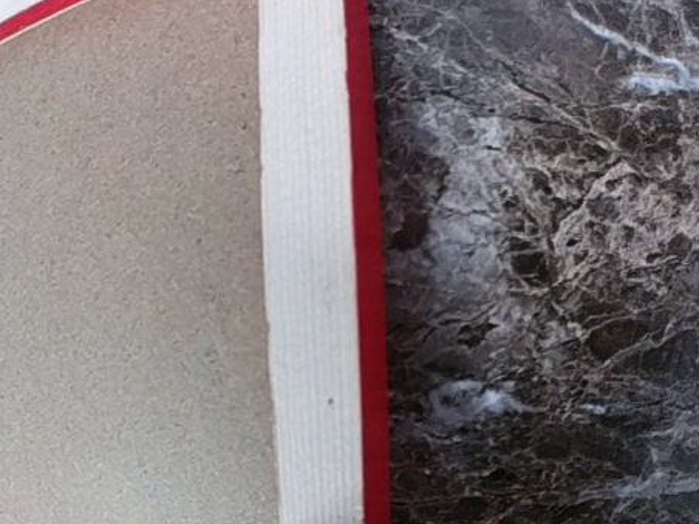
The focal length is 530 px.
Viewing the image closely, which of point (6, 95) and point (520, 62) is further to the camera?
point (6, 95)

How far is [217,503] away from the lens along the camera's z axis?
0.098 meters

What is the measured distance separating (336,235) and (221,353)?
3.4 cm

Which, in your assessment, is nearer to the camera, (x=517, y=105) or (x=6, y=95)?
(x=517, y=105)

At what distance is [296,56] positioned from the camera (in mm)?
89

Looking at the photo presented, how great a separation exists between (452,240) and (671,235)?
0.138 ft

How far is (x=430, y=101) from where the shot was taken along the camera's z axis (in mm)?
99

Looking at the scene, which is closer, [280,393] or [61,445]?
[280,393]

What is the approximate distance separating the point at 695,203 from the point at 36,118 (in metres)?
0.149

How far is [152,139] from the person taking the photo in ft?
0.346

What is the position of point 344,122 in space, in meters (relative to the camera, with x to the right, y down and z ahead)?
(-0.001, -0.023, 0.086)

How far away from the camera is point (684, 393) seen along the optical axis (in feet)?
0.274

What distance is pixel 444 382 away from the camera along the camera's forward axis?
0.096 m

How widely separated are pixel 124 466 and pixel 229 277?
5.1 centimetres

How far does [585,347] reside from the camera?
0.089 m

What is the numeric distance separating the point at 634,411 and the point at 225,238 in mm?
84

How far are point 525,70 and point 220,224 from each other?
66 millimetres

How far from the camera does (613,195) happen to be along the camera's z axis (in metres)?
0.089

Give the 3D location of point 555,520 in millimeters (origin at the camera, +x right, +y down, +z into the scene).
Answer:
(41, 49, 89)

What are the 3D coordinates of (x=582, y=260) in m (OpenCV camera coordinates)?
(0.042, -0.001, 0.090)

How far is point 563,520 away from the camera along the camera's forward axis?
0.088 m
